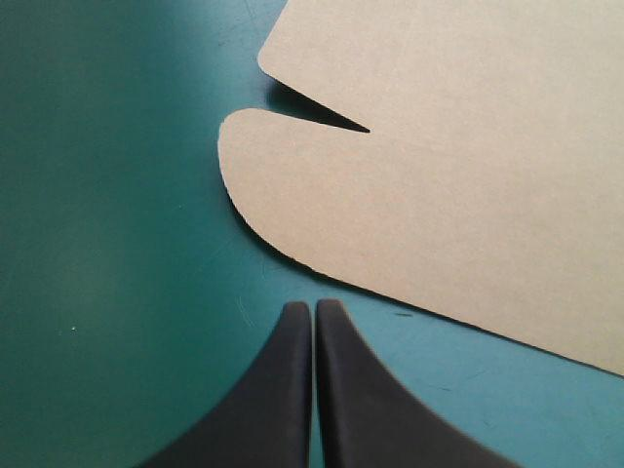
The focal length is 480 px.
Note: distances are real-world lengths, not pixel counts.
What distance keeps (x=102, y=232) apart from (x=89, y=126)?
0.092 m

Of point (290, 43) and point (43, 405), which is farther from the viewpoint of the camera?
point (290, 43)

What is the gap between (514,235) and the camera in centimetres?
28.6

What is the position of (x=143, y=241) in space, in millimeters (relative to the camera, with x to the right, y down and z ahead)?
(-100, 19, 295)

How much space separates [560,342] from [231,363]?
171 millimetres

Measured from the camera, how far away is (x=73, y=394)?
25.0 cm

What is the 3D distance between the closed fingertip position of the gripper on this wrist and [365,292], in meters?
0.156

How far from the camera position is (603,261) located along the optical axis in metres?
0.276

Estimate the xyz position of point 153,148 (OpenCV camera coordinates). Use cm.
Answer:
(-10.6, -4.2, 33.3)

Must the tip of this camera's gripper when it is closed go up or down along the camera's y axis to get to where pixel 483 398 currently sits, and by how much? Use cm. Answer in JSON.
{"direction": "down", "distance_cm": 6.2}

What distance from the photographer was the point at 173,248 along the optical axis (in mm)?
292

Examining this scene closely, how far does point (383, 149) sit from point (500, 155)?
76 mm

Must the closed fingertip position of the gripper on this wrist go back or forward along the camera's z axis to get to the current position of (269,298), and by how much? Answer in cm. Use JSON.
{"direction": "forward", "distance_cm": 15.2}

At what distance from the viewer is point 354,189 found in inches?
12.11

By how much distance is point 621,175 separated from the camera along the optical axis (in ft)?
1.002

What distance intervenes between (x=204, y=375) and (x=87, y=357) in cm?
6.5

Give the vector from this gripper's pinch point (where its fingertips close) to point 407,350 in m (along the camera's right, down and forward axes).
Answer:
(0.050, 0.042, 0.134)

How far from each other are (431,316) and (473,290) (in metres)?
0.029

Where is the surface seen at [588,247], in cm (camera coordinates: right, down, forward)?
(16.1, 2.1, 28.1)

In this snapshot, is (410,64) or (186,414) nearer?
(186,414)

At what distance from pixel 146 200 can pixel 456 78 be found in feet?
0.770

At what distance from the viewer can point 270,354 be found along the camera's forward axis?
9.0cm

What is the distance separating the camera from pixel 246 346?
0.259 meters

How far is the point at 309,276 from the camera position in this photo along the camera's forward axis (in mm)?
278
